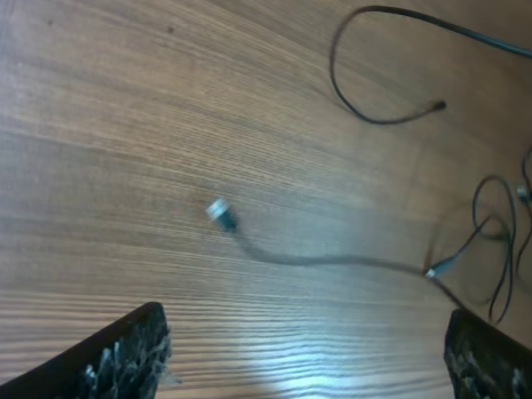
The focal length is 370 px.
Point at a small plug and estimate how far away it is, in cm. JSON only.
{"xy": [221, 215], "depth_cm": 37.1}
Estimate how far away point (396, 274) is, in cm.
51.0
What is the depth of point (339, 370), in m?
0.480
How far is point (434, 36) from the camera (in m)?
0.488
